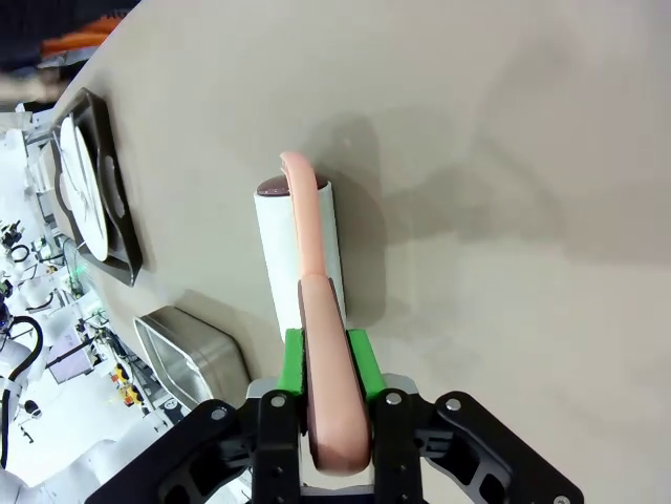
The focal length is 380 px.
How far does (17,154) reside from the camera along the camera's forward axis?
247.7 centimetres

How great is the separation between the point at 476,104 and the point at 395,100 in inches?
1.67

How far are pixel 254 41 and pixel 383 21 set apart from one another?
0.097 meters

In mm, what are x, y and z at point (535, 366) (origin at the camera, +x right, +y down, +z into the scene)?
(109, 60, 185)

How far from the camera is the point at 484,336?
200mm

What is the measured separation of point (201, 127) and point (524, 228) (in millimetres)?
251

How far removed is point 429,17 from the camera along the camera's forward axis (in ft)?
0.487

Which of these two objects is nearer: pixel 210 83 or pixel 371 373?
pixel 371 373

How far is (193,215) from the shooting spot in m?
0.347

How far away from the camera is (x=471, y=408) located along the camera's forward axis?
3.95 inches

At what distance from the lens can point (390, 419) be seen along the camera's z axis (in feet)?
0.329

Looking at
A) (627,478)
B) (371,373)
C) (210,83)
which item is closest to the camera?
(371,373)

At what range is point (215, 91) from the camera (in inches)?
10.21

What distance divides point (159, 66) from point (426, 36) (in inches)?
10.20

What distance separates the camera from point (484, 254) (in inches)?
7.15

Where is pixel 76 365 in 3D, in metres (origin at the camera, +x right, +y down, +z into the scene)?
(-1.970, 0.807, 2.319)

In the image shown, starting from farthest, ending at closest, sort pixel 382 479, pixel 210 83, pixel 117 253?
pixel 117 253
pixel 210 83
pixel 382 479

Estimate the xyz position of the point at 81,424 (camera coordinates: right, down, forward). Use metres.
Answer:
(-2.170, 1.406, 2.493)

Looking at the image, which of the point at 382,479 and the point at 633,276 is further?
the point at 633,276

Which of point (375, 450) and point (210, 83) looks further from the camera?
point (210, 83)

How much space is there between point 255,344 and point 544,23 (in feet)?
1.155

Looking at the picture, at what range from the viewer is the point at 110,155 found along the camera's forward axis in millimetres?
422

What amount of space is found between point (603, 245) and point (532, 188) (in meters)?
0.042
